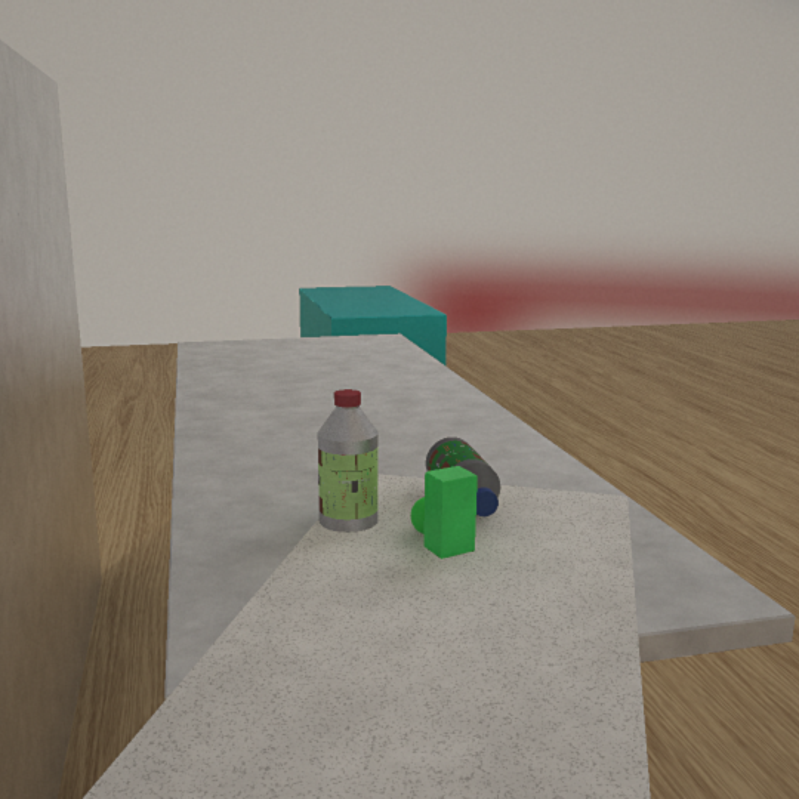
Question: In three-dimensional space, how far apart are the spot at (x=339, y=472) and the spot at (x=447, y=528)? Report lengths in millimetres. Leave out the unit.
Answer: 137

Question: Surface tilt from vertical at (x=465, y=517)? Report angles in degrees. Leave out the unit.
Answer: 0

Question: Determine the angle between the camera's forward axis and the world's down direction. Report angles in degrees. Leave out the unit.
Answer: 75

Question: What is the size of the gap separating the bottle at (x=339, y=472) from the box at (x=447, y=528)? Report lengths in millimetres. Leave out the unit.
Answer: 76

